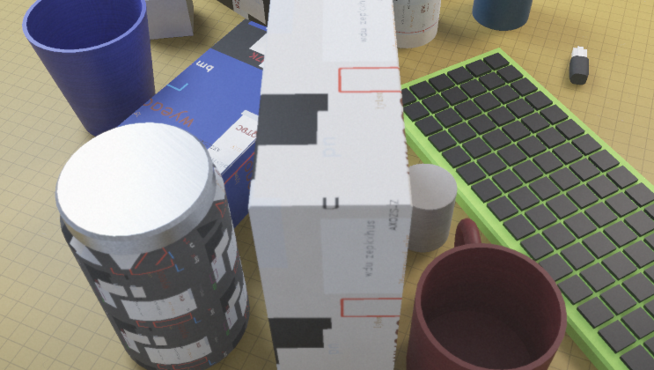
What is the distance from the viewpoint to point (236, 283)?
0.394 metres

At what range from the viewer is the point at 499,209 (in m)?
0.478

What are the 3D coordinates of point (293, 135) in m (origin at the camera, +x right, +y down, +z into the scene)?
(-0.014, -0.020, 0.274)

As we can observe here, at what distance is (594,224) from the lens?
18.54 inches

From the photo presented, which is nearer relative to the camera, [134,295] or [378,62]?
[378,62]

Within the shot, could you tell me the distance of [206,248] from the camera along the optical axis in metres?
0.342

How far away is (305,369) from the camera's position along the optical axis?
0.355 m

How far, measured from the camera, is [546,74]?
595 mm

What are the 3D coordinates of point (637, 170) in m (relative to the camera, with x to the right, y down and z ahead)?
(0.241, -0.011, 0.520)

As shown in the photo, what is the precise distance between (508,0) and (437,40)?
73 millimetres

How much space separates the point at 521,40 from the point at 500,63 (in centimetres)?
6.5

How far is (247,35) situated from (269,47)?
0.239 metres

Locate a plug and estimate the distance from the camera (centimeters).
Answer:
(578, 66), 57.9 centimeters

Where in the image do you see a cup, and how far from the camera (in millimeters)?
(102,69), 488 millimeters

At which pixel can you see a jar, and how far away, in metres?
[157, 245], 0.320 metres

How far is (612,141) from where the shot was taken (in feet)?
1.774

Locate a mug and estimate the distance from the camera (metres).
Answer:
(483, 318), 0.437 metres

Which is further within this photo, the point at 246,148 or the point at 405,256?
the point at 246,148

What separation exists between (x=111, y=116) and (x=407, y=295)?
270 mm

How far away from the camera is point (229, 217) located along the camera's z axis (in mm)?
366

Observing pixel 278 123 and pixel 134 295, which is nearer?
pixel 278 123
